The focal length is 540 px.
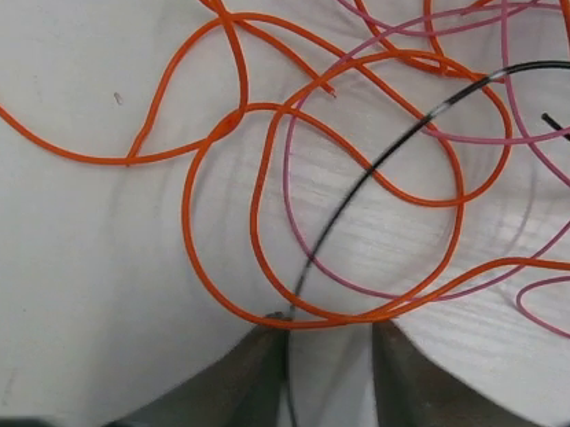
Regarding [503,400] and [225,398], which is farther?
[503,400]

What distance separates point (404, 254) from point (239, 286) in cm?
4.6

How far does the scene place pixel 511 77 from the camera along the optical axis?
0.147 metres

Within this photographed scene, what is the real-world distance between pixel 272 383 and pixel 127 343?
5.5cm

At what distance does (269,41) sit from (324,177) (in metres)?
0.039

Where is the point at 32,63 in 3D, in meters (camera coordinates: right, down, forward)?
(-0.067, -0.039, 0.151)

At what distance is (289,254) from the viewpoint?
0.146m

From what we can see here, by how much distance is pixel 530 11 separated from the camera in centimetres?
14.8

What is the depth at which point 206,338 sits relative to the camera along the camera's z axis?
0.145 metres

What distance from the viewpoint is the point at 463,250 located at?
0.476 ft

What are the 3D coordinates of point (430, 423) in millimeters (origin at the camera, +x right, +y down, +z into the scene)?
(20, 29, 71)

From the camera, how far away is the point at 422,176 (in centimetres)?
14.6

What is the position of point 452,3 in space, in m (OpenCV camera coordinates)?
(0.045, -0.057, 0.149)

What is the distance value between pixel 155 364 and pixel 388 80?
0.326 feet

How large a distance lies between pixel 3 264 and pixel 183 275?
47mm

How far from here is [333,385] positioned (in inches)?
5.64

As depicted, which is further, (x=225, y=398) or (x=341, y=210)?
(x=341, y=210)

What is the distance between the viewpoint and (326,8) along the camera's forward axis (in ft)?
0.491

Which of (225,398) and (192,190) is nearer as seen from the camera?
(225,398)

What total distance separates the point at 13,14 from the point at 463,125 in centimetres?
12.3

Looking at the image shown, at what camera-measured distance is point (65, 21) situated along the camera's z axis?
0.151 meters
